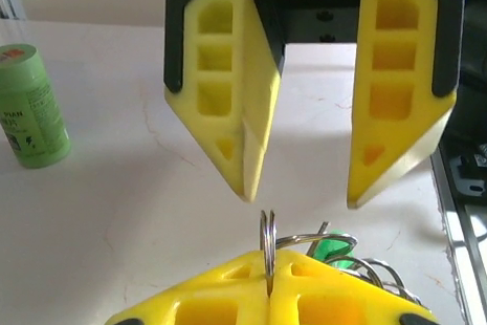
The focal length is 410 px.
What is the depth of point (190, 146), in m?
0.414
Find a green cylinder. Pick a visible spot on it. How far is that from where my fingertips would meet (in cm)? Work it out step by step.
Where the fingertips would meet: pixel (271, 273), depth ≈ 9.4 cm
Green cylinder: pixel (10, 70), depth ≈ 33.5 cm
Ahead = object depth - fingertip depth = 33.5 - 9.4 = 24.1 cm
Right of the fingertips ≈ -20.9 cm
Down from the fingertips ≈ -7.5 cm
Distance = sqrt(ahead^2 + right^2 + down^2) = sqrt(24.1^2 + (-20.9)^2 + (-7.5)^2) = 32.8 cm
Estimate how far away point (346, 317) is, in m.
0.072
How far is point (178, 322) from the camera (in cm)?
7.0
